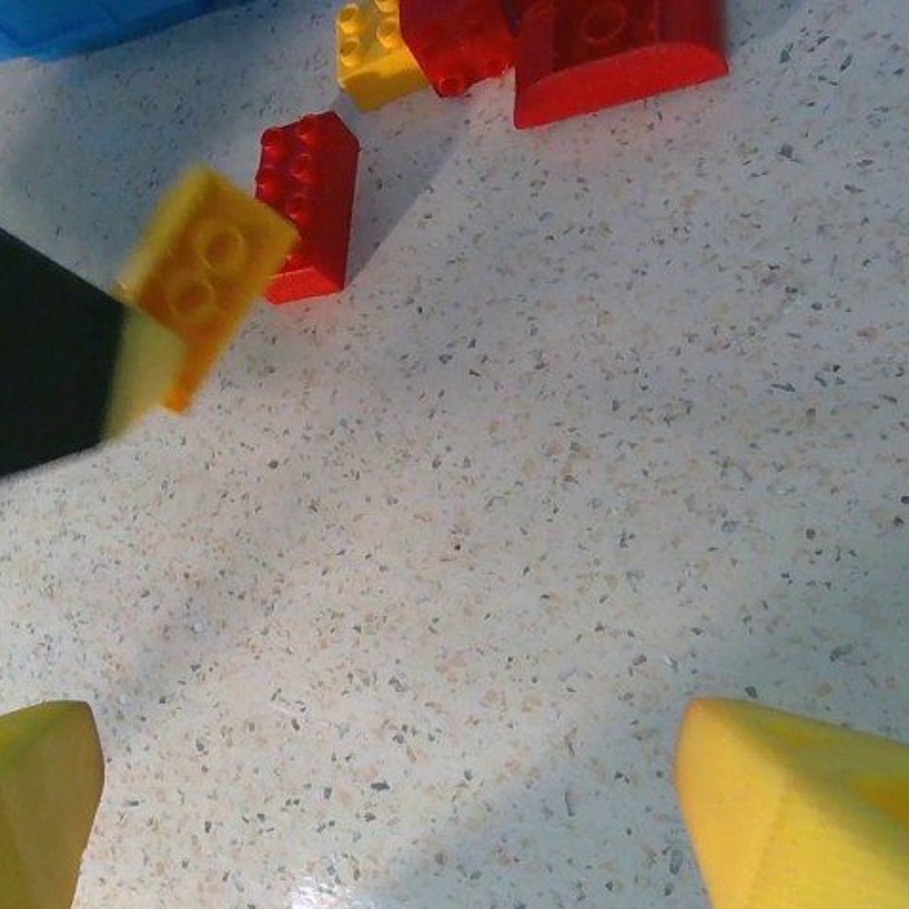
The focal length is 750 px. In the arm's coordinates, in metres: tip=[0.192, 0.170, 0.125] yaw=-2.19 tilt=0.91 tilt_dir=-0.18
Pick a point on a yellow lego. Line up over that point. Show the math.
Yellow lego: pixel (202, 267)
Spot straight below the gripper: (604, 728)
Gap right in the picture: about -0.076 m
Gap up in the picture: about 0.117 m
Picture right, in the arm's axes = (cos(yaw), sin(yaw)) = (cos(-2.19), sin(-2.19)) = (-0.580, -0.814)
Picture up, in the arm's axes = (-sin(yaw), cos(yaw)) = (0.814, -0.580)
Move = gap right * picture right + gap up * picture up = -0.076 * (-0.580, -0.814) + 0.117 * (0.814, -0.580) = (0.139, -0.006) m
New position = tip + move = (0.192, 0.170) + (0.139, -0.006) = (0.331, 0.164) m
Length of the move = sqrt(0.139^2 + (-0.006)^2) = 0.139 m
Lined up before the move (within 0.02 m)? 0.139 >= 0.02, so no
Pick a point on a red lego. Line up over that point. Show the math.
Red lego: pixel (307, 200)
Spot straight below the gripper: (604, 728)
Gap right in the picture: about -0.075 m
Gap up in the picture: about 0.171 m
Picture right, in the arm's axes = (cos(yaw), sin(yaw)) = (cos(-2.19), sin(-2.19)) = (-0.580, -0.814)
Picture up, in the arm's axes = (-sin(yaw), cos(yaw)) = (0.814, -0.580)
Move = gap right * picture right + gap up * picture up = -0.075 * (-0.580, -0.814) + 0.171 * (0.814, -0.580) = (0.183, -0.038) m
New position = tip + move = (0.192, 0.170) + (0.183, -0.038) = (0.375, 0.132) m
Length of the move = sqrt(0.183^2 + (-0.038)^2) = 0.187 m
Lined up before the move (within 0.02 m)? 0.187 >= 0.02, so no
